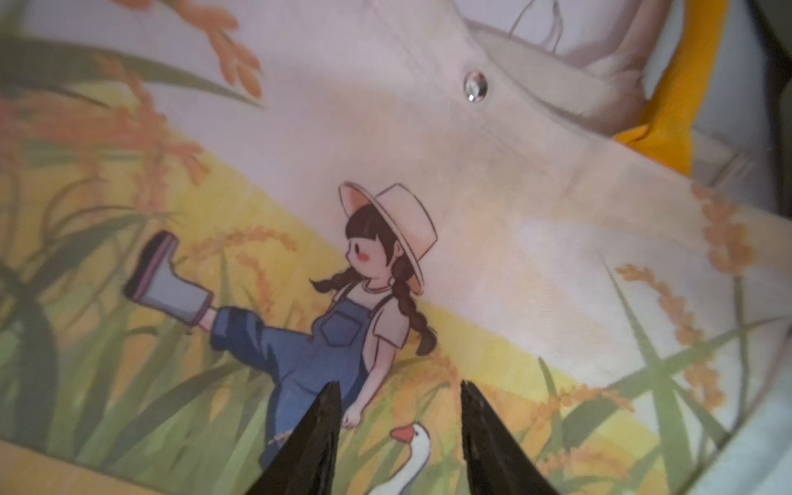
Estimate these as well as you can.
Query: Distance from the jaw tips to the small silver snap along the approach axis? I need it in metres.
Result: 0.069 metres
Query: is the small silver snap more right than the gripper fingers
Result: Yes
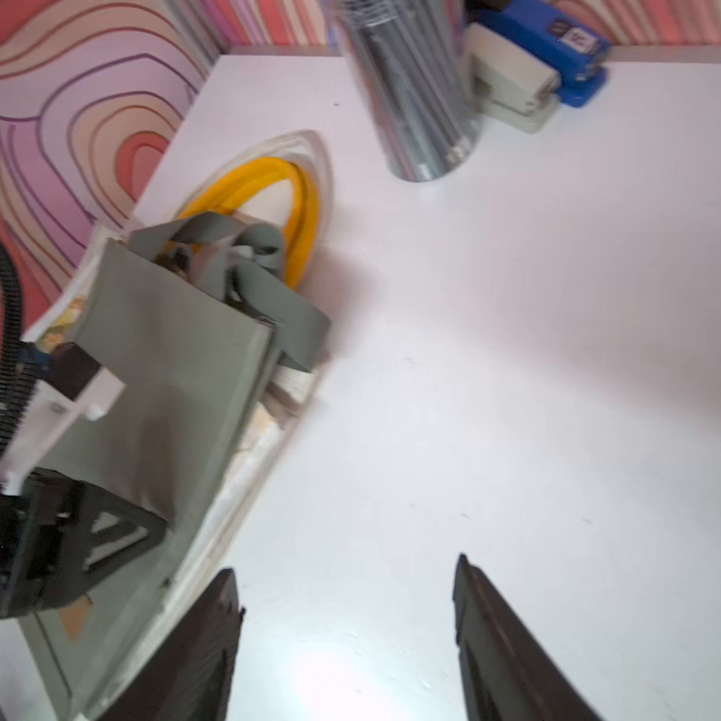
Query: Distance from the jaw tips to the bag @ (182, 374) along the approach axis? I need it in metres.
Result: 0.231 metres
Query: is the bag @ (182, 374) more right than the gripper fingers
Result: No
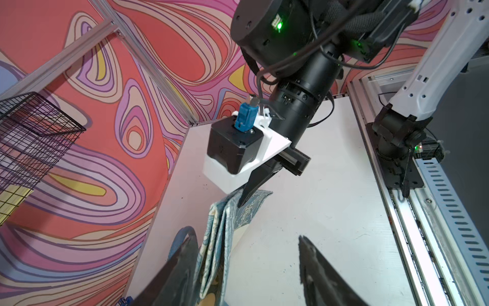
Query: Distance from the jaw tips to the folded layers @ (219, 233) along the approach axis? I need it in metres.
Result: 0.042 metres
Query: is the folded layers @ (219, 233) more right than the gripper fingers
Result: No
